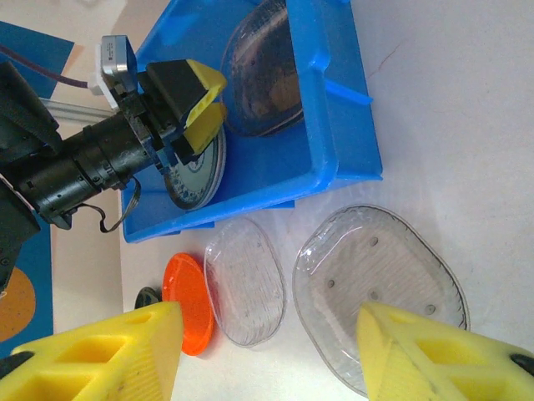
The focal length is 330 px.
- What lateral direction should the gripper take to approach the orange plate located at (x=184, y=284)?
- left
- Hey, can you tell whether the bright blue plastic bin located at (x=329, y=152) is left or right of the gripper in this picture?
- right
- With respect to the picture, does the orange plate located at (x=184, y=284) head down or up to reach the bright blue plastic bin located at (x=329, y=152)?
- up
